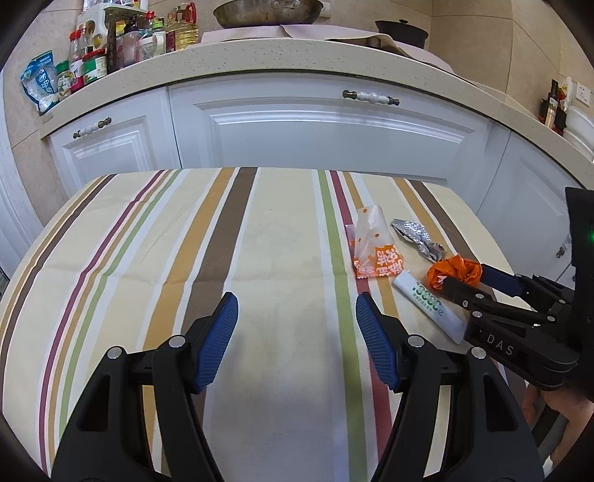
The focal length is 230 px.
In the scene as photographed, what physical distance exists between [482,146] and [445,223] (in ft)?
1.457

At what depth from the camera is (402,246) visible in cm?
23.6

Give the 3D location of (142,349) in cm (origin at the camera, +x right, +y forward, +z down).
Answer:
(-12.5, 13.8, 8.9)

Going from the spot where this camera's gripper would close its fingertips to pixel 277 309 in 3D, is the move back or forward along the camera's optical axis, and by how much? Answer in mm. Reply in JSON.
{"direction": "forward", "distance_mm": 47}

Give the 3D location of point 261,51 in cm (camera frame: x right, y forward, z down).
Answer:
(-6.0, 28.4, -31.3)

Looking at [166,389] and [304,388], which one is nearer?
[166,389]

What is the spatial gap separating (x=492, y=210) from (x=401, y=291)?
0.569m

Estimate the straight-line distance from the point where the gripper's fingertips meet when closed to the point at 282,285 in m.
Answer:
0.066

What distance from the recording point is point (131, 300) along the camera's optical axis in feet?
0.553

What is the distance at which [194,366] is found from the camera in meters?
0.065

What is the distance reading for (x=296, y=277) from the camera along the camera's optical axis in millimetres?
202

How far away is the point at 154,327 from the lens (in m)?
0.153

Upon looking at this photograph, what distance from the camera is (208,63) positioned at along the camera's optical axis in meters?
0.283

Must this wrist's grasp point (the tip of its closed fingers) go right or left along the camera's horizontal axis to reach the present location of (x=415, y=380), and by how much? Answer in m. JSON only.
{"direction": "right", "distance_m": 0.037}

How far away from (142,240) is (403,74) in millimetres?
512

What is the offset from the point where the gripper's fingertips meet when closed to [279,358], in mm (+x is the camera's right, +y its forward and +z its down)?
(-13, 17, 50)

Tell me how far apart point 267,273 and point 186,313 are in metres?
0.081

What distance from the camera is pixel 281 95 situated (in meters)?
0.361

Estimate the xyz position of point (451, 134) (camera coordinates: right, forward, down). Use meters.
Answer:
(0.386, 0.435, -0.265)

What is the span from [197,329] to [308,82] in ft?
1.376

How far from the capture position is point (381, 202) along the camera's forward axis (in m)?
0.298

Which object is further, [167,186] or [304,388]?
[167,186]

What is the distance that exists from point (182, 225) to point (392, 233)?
246 millimetres

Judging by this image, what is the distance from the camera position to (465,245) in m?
0.241

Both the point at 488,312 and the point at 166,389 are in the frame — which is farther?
the point at 488,312

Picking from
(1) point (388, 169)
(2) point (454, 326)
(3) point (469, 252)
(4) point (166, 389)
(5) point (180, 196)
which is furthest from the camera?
(1) point (388, 169)

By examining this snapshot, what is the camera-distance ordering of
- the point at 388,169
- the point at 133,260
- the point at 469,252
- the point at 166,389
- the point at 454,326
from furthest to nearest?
the point at 388,169 → the point at 469,252 → the point at 133,260 → the point at 454,326 → the point at 166,389
